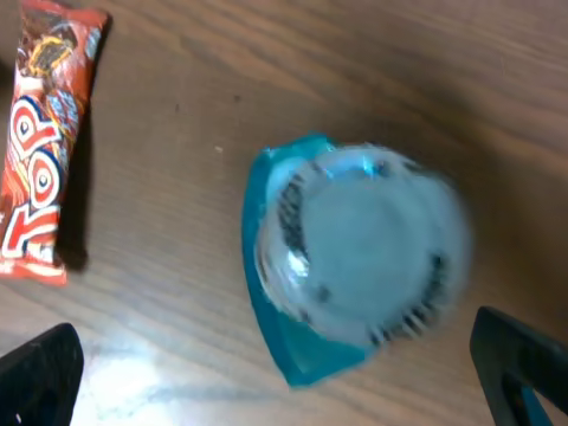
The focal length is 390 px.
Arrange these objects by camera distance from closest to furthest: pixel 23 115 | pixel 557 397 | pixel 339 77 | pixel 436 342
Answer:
pixel 557 397
pixel 23 115
pixel 436 342
pixel 339 77

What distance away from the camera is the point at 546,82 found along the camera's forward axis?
0.268 meters

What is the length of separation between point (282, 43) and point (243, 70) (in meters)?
0.033

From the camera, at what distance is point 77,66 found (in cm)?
22.3

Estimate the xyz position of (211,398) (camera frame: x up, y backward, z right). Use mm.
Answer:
(-105, -216, -41)

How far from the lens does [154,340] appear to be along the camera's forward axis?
21.7 centimetres

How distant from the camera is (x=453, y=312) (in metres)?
0.237

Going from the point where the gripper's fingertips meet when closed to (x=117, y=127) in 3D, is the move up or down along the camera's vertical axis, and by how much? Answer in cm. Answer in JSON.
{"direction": "up", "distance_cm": 8.8}

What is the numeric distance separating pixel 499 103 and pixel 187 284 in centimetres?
23.6

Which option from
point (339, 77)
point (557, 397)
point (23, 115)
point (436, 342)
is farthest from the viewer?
point (339, 77)

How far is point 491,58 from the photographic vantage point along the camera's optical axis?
0.877 feet

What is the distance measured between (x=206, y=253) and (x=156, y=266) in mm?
30

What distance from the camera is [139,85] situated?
23.9 centimetres

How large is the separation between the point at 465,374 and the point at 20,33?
34.8cm

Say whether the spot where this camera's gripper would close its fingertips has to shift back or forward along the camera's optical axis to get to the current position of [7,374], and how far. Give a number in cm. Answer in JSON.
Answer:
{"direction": "back", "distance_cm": 2.8}

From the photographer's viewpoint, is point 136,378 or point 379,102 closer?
point 136,378

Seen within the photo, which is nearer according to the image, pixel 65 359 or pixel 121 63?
pixel 65 359

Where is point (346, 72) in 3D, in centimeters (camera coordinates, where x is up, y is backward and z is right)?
(9.3, -25.5, 4.1)

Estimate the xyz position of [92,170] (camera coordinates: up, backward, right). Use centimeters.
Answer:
(2.6, -22.8, -11.7)

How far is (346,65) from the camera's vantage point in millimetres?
256

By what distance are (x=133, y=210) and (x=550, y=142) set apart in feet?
0.900

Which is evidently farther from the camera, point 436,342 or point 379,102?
point 379,102

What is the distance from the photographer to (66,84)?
0.220 m

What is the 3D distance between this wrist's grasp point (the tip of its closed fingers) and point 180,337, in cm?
14.1

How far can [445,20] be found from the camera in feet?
0.880

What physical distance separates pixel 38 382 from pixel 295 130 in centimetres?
20.0

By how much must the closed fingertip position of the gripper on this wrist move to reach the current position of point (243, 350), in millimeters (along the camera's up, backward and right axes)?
(-46, -127, -19)
